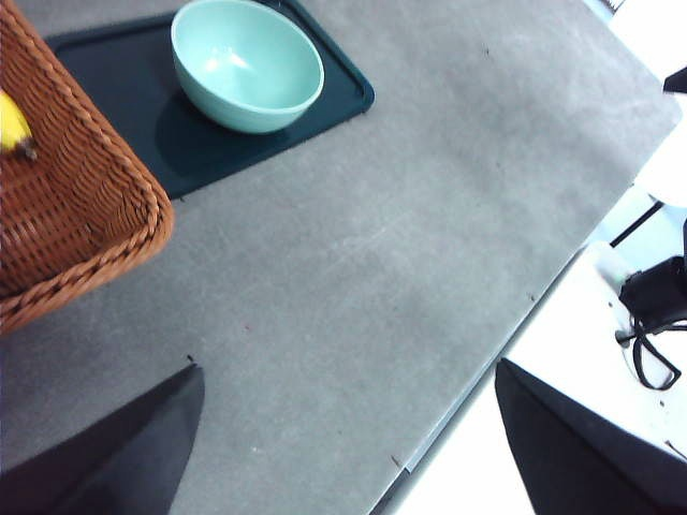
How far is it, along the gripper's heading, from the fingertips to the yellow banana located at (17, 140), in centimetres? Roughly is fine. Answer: About 19 centimetres along the axis.
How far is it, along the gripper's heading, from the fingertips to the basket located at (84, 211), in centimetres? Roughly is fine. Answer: About 20 centimetres along the axis.
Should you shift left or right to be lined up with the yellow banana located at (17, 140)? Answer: Left, judging by the image.
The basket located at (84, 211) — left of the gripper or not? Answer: Yes.
